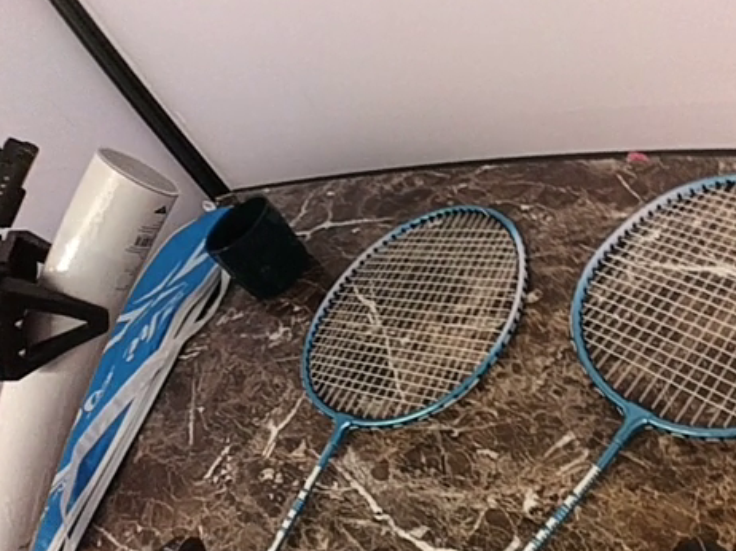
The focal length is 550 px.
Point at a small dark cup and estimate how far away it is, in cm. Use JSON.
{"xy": [258, 246], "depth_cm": 54.1}
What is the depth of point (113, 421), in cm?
54.3
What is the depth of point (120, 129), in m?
0.778
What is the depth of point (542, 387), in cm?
36.3
